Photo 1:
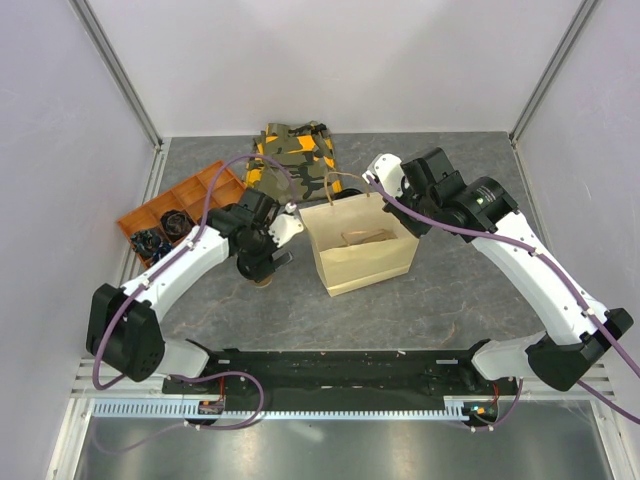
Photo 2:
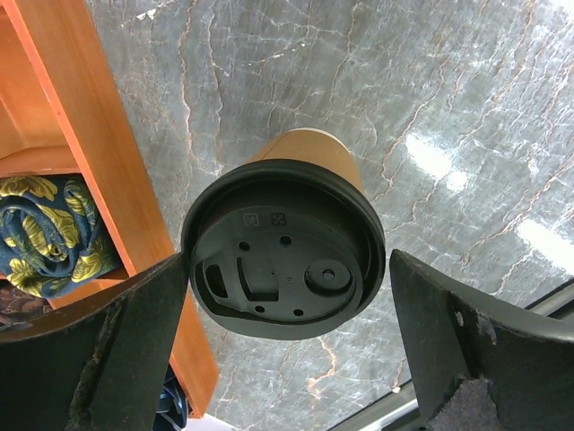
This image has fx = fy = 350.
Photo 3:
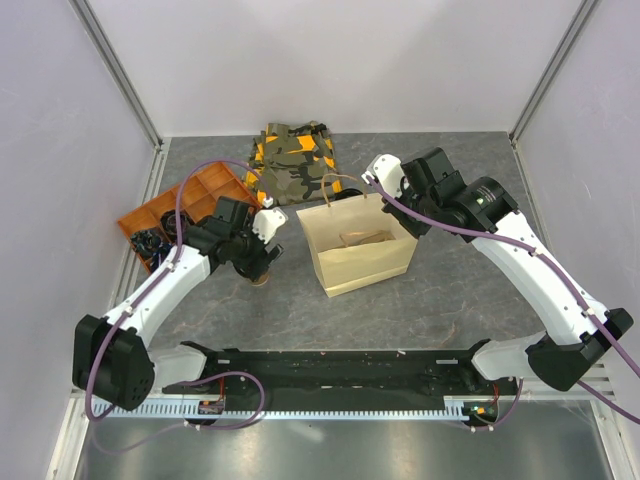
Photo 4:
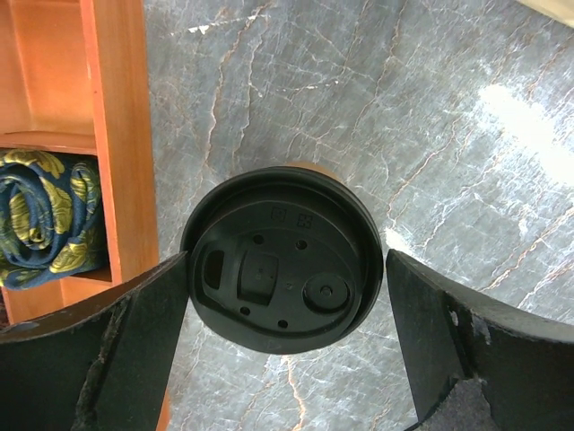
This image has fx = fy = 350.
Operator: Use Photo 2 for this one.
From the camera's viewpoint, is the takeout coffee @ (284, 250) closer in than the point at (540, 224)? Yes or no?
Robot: yes
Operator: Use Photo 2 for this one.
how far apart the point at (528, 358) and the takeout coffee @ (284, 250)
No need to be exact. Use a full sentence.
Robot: The point at (528, 358) and the takeout coffee @ (284, 250) are 8 centimeters apart.
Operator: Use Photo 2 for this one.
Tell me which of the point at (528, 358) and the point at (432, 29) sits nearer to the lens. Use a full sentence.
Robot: Between the point at (528, 358) and the point at (432, 29), the one that comes first in depth is the point at (528, 358).
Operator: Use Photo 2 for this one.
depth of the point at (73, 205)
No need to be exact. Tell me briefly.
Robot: The point at (73, 205) is at a depth of 21 centimeters.
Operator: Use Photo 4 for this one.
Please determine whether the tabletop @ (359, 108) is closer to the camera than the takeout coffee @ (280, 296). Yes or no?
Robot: no
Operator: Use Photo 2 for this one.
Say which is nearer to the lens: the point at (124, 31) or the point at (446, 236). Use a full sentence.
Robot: The nearer to the camera, of the point at (124, 31) and the point at (446, 236), is the point at (124, 31).
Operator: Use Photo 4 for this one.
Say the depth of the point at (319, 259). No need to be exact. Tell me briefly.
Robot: The point at (319, 259) is at a depth of 13 centimeters.
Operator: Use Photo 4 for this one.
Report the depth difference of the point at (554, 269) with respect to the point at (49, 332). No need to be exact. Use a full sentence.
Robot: The point at (554, 269) is farther from the camera than the point at (49, 332) by 16 centimeters.
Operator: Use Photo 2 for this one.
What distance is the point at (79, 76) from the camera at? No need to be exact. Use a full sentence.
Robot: The camera sees the point at (79, 76) at a depth of 19 centimeters.
